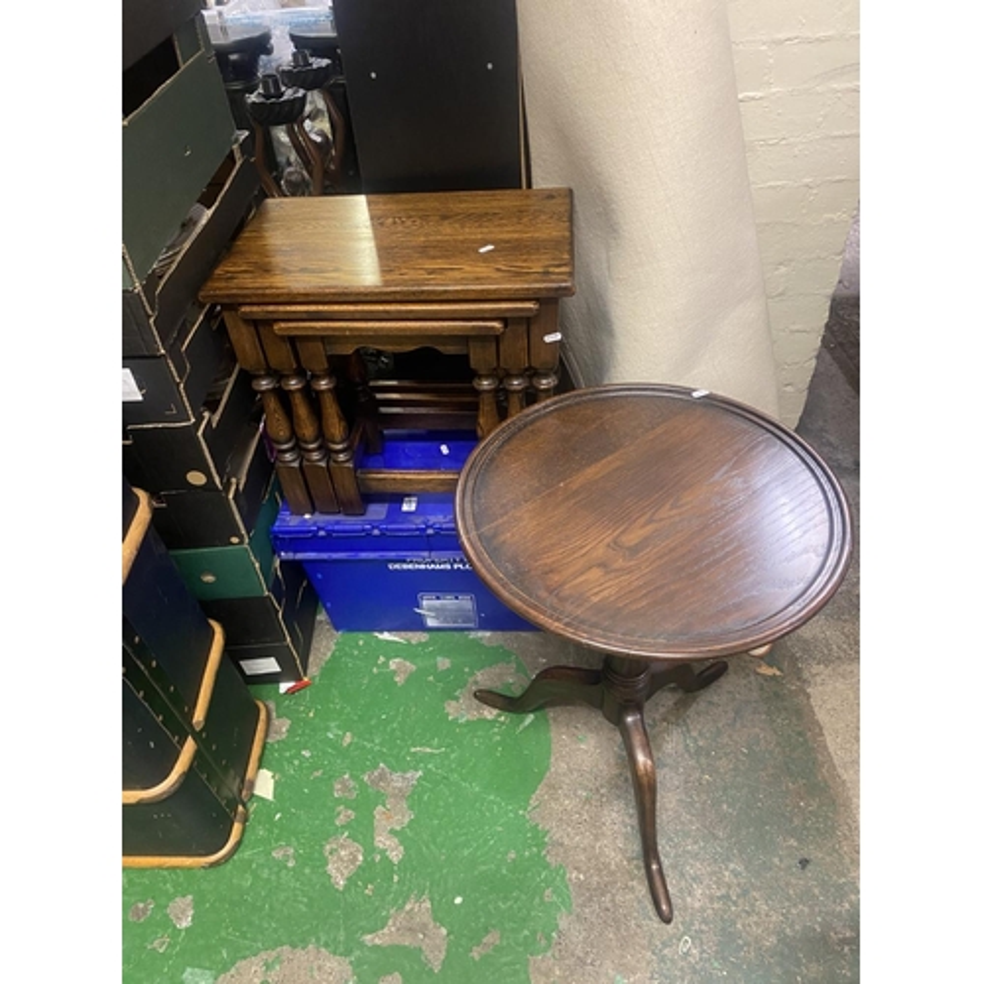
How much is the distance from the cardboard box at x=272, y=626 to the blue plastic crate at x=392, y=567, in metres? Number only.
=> 0.22
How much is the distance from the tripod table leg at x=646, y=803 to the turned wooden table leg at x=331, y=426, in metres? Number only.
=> 0.72
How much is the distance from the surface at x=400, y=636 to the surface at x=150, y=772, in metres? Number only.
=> 0.53
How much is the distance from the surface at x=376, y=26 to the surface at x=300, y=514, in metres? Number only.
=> 0.73
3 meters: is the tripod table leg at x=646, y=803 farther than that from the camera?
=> nope
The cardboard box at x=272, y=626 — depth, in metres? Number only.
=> 1.54
